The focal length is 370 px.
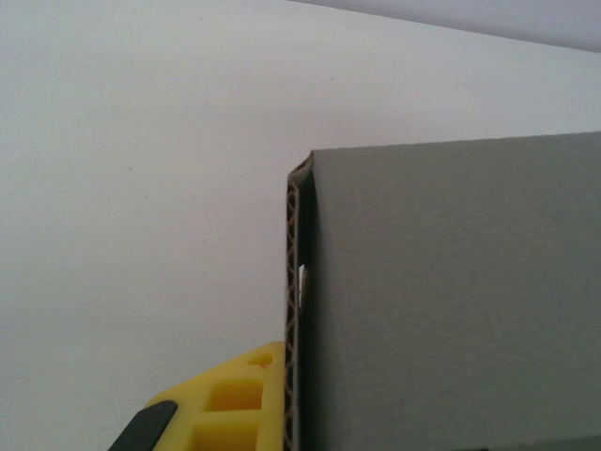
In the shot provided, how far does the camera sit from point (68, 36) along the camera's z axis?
29.6cm

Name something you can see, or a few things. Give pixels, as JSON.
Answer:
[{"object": "grey wall", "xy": [451, 301]}]

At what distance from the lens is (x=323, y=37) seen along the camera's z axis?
0.364 metres

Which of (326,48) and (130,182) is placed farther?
(326,48)

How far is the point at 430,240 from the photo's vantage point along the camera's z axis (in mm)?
71

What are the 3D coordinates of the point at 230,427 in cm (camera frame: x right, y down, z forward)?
(-1.1, 3.4, 6.2)

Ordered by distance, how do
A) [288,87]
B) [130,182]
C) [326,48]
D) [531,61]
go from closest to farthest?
[130,182], [288,87], [326,48], [531,61]

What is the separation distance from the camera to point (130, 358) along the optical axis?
0.203m

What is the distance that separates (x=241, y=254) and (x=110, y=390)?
106mm

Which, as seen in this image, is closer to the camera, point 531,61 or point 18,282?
point 18,282

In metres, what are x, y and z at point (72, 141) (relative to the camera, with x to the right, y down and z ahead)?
(-0.157, -0.059, 0.255)

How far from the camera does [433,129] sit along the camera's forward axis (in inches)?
13.29

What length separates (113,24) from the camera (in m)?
0.312

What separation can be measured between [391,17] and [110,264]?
383 mm

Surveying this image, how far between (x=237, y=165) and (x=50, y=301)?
14.6cm

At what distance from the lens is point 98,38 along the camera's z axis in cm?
30.2

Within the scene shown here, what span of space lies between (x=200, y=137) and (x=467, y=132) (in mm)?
244

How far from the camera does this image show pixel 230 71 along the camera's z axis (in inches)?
12.44
